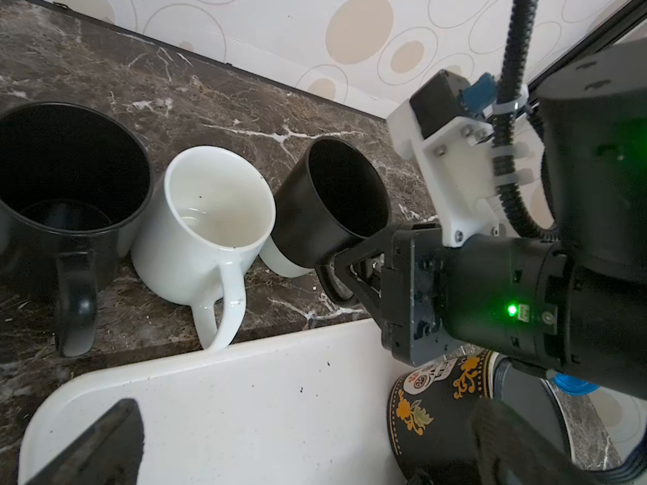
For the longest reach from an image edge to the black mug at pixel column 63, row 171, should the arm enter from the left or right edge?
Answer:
right
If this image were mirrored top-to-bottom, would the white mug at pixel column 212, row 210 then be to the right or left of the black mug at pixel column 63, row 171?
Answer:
right
